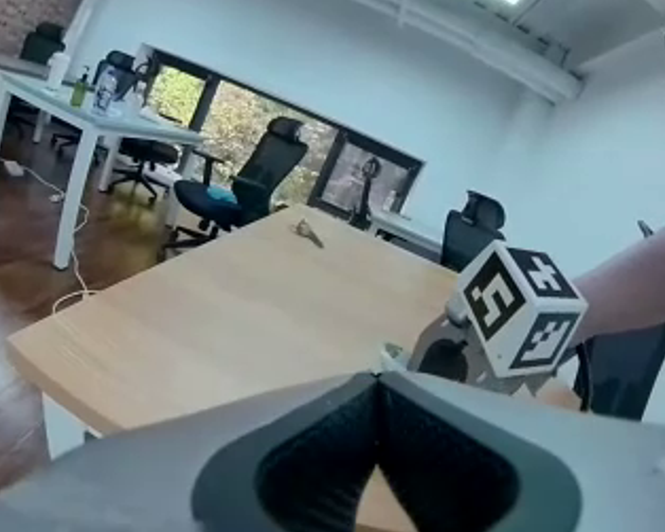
Prompt: depth of the spot at x=591, y=223
I need it in feet. No need to be exact. Reply in plain English.
Response: Looks like 5 feet.

Prompt: depth of the spot at x=356, y=26
I need it in feet. No need to be exact. Reply in plain English.
Response: Looks like 9 feet.

Prompt: depth of the spot at x=136, y=128
I need it in feet. No need to be exact. Reply in plain English.
Response: Looks like 4 feet.

Prompt: depth of the spot at x=208, y=68
I need it in feet. No need to be exact. Reply in plain English.
Response: Looks like 10 feet.

Prompt: depth of the spot at x=386, y=227
I need it in feet. No need to be exact. Reply in plain English.
Response: Looks like 7 feet.

Prompt: depth of the spot at x=490, y=39
I need it in feet. No need to be exact. Reply in plain English.
Response: Looks like 6 feet.

Prompt: The spot at x=208, y=68 from the spot at x=591, y=223, distance? I need it in feet. No need to be exact. Reply in plain English.
Response: 12 feet or so.

Prompt: What distance is there between the spot at x=316, y=331 and the spot at x=136, y=128? I need it in feet. No need to be exact. Reply in plain English.
Response: My estimate is 5 feet.

